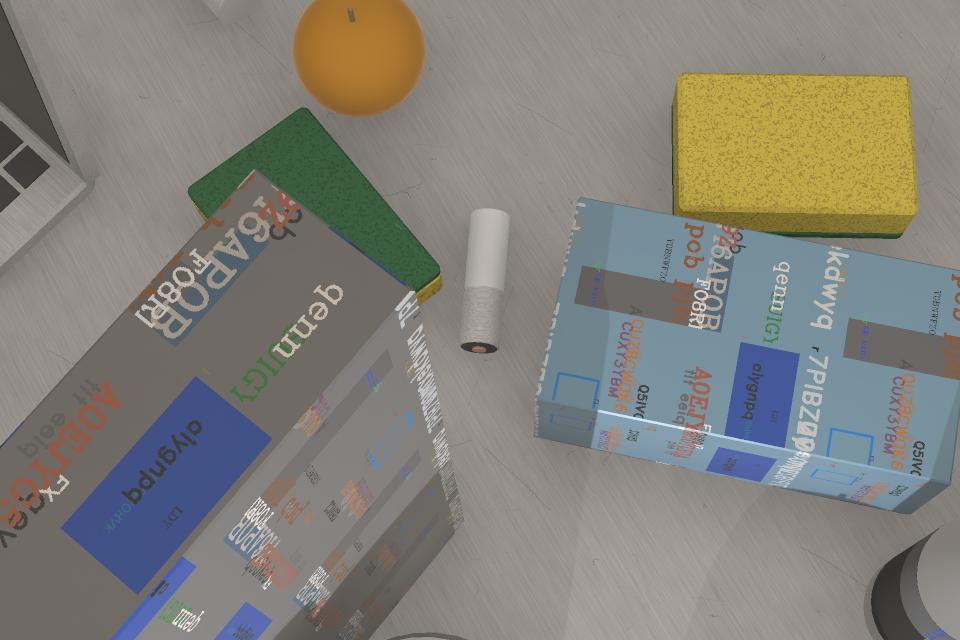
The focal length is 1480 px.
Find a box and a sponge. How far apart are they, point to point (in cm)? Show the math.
Box: at (754, 357), depth ≈ 60.5 cm
Sponge: at (795, 153), depth ≈ 67.0 cm
Gap across the image ≈ 9.6 cm
Depth gap = 67.0 − 60.5 = 6.5 cm
Distance = √(gap across the image² + depth gap²) = √(9.6² + 6.5²) = 11.6 cm
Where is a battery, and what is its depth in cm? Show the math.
Position in the image: (484, 281)
Opposite edges: (478, 352), (490, 208)
Size in pixels = √((490 − 478)² + (352 − 208)²) = 144 px
True size ≈ 6.8 cm
Distance = focal length × true size / size in pixels = 1480 × 6.8 / 144 = 69.9 cm
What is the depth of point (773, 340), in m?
0.607
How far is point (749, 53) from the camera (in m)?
0.723
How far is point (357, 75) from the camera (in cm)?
67.0
